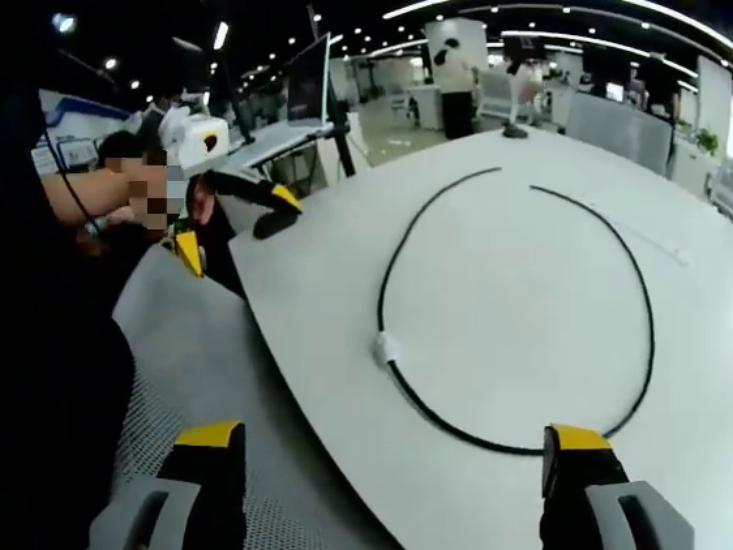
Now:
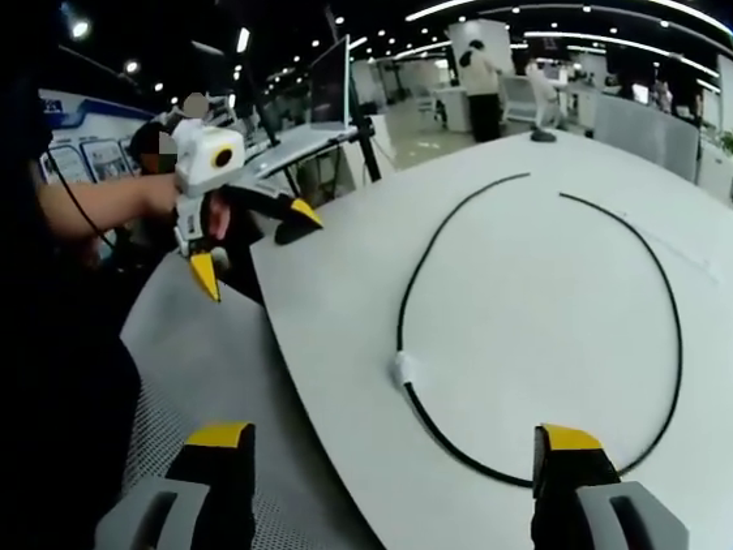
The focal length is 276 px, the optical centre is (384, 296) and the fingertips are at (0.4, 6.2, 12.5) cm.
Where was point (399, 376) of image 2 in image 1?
[382, 355]
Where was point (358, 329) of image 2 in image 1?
[339, 313]
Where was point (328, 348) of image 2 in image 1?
[311, 333]
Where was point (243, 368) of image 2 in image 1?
[228, 361]
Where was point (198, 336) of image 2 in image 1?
[184, 332]
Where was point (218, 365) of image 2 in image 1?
[204, 360]
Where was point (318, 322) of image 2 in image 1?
[301, 305]
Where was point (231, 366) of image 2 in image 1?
[217, 358]
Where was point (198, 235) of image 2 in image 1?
[185, 216]
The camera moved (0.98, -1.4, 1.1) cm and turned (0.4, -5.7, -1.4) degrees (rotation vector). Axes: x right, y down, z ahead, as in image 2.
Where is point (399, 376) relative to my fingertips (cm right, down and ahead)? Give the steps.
In image 1: (382, 355)
Lens distortion: too large to triangulate
Depth ≈ 24.9 cm
Right of the camera ≈ 1.4 cm
Down from the camera ≈ 7.5 cm
From the fingertips = (right, down, depth) - fingertips = (1.4, 7.5, 24.9) - (0.4, 6.2, 12.5) = (1.0, 1.3, 12.4) cm
Between the fingers? no
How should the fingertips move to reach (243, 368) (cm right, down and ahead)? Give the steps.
In image 1: (228, 361)
Lens distortion: too large to triangulate
Depth ≈ 28.8 cm
Right of the camera ≈ -16.6 cm
Down from the camera ≈ 8.5 cm
From the fingertips = (right, down, depth) - fingertips = (-16.6, 8.5, 28.8) - (0.4, 6.2, 12.5) = (-17.0, 2.3, 16.3) cm
Between the fingers? no
